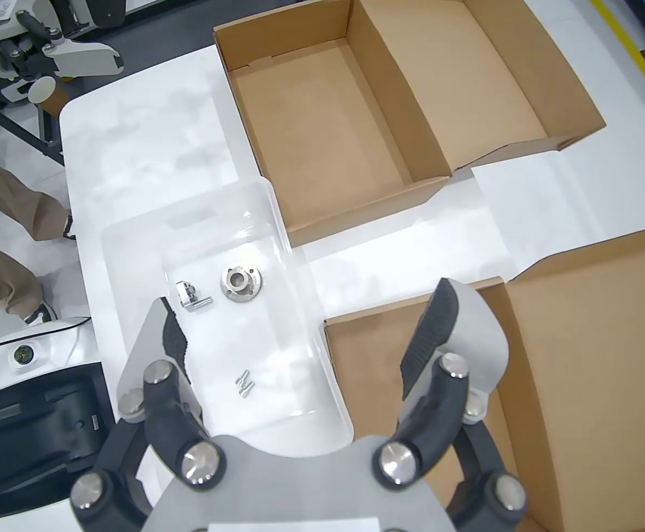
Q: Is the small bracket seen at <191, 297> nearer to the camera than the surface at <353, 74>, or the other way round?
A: the small bracket seen at <191, 297>
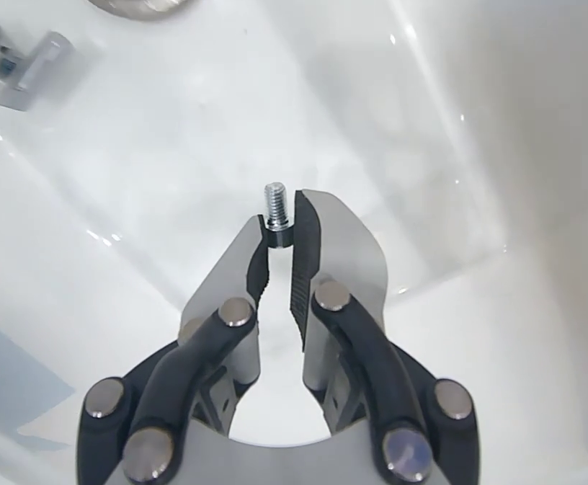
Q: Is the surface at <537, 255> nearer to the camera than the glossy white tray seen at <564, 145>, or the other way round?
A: the glossy white tray seen at <564, 145>
